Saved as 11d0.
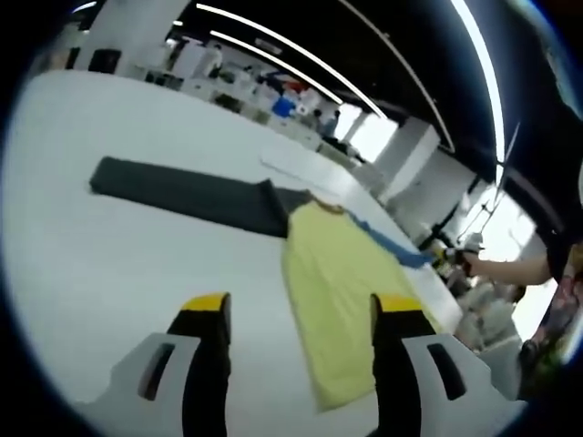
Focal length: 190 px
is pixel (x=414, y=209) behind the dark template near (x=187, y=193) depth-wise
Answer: yes
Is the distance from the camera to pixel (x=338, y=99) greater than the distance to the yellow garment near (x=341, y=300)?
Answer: yes
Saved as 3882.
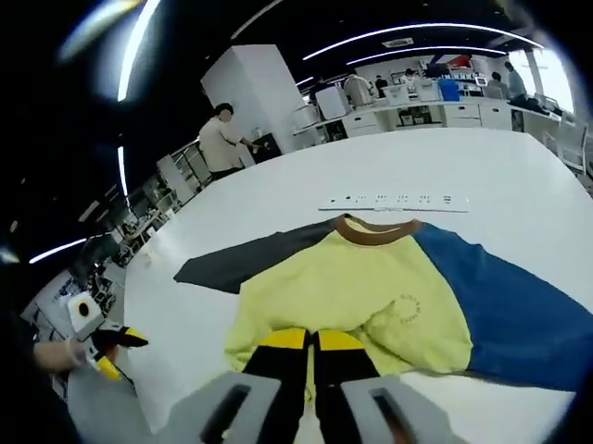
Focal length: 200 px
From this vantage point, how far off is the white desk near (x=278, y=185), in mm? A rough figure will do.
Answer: 663mm
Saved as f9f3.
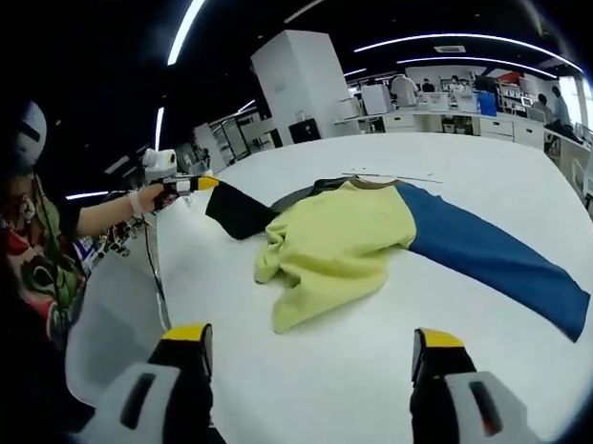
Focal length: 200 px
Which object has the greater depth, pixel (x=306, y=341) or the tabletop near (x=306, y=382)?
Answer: pixel (x=306, y=341)
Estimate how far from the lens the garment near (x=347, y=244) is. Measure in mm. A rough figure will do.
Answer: 253mm
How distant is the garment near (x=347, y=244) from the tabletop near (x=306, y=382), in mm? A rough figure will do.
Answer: 173mm
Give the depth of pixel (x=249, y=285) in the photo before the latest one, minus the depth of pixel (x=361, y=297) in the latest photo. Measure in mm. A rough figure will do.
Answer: 78mm
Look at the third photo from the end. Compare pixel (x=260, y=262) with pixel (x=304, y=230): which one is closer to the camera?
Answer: pixel (x=260, y=262)
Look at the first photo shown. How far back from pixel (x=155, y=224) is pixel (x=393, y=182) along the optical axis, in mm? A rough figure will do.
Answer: 3777mm
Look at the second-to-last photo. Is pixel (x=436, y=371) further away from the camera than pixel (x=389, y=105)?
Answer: no
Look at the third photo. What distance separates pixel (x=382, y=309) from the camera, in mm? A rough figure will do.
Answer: 187mm
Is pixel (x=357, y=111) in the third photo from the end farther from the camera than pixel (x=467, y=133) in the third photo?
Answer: yes
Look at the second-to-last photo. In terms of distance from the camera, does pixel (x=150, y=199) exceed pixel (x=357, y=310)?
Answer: yes
